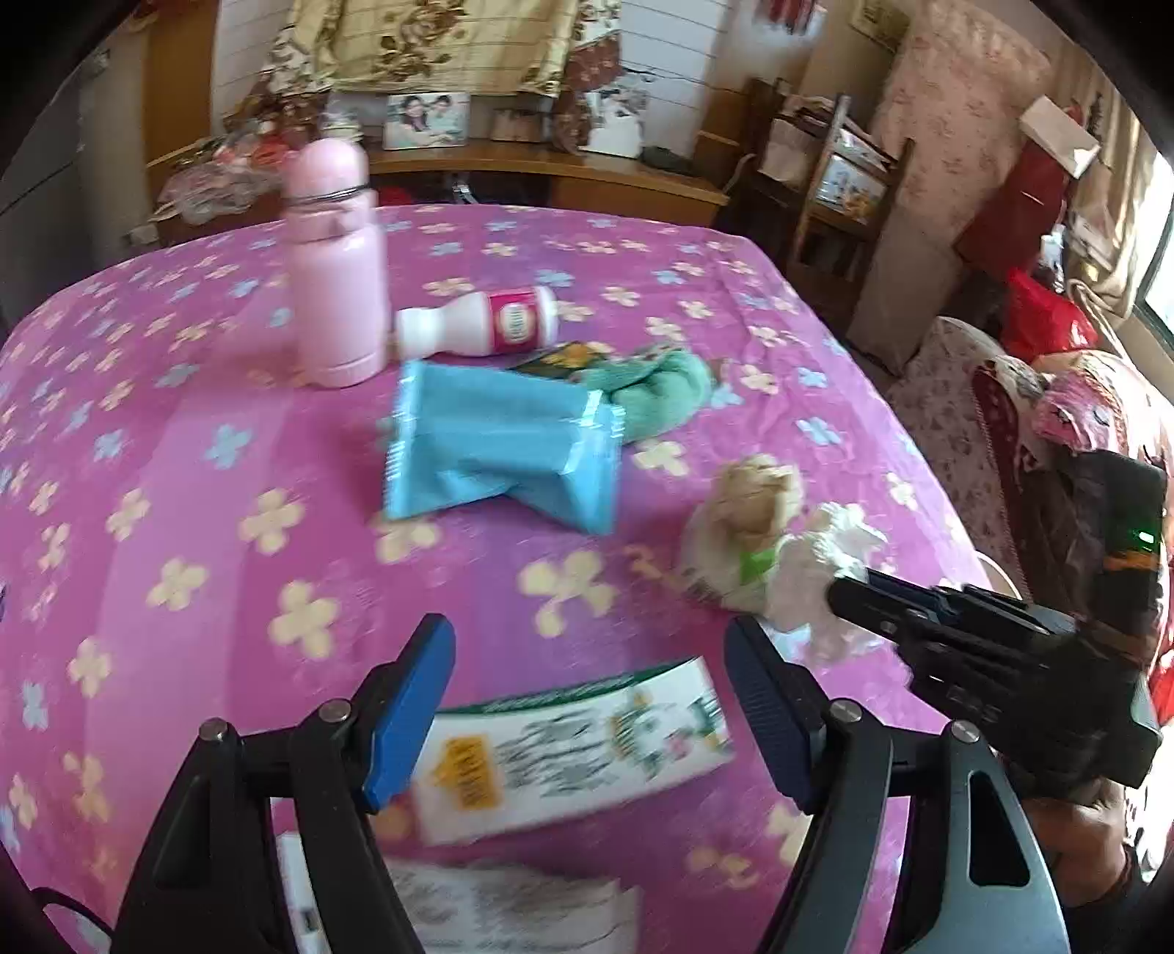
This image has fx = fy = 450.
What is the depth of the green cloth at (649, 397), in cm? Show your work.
Real size ≈ 5.2 cm
Endpoints: (635, 355), (661, 433)
Apparent size = √((661 − 635)² + (433 − 355)²) = 82 px
Depth = focal length × real size ÷ apparent size = 450 × 5.2 ÷ 82 = 28.5 cm
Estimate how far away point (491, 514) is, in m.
0.241
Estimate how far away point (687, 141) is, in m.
1.228
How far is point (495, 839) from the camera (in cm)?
14.6
